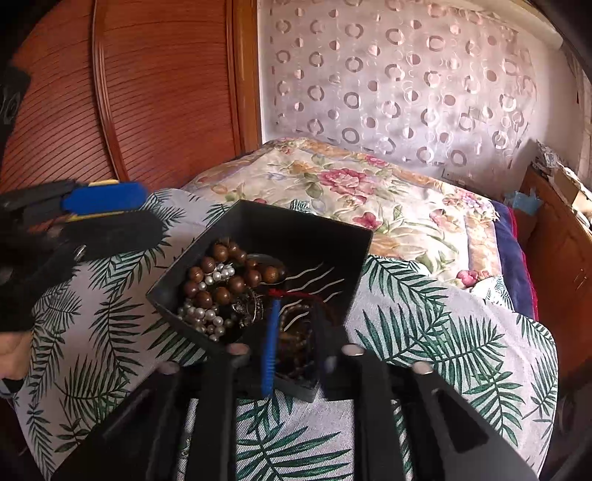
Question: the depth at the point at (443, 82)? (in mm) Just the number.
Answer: 1059

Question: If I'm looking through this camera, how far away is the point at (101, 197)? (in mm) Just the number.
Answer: 100

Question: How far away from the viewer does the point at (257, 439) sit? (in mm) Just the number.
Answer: 112

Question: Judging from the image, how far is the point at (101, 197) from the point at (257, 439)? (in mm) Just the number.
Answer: 185

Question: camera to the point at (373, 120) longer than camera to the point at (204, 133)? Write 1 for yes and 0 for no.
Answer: 1

